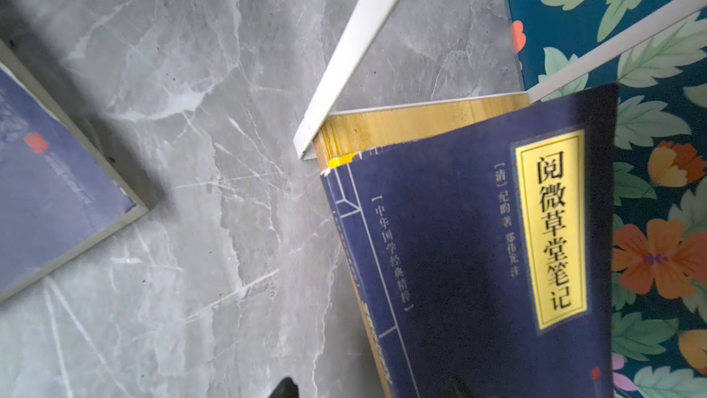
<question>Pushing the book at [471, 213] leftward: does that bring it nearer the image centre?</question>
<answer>Yes.</answer>
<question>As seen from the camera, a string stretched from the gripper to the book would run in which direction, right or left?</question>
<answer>Right.</answer>
